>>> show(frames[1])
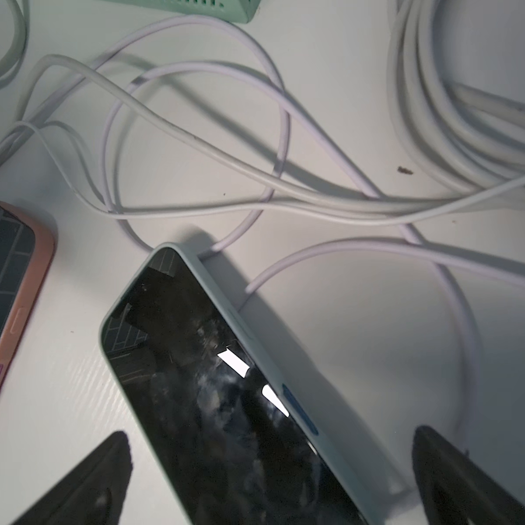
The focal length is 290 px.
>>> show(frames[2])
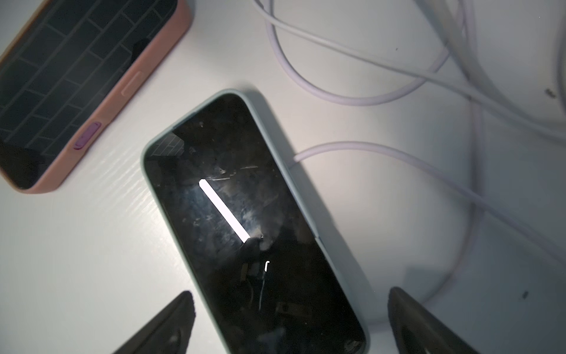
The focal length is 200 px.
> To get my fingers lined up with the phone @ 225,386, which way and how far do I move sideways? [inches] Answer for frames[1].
left 0.7 inches
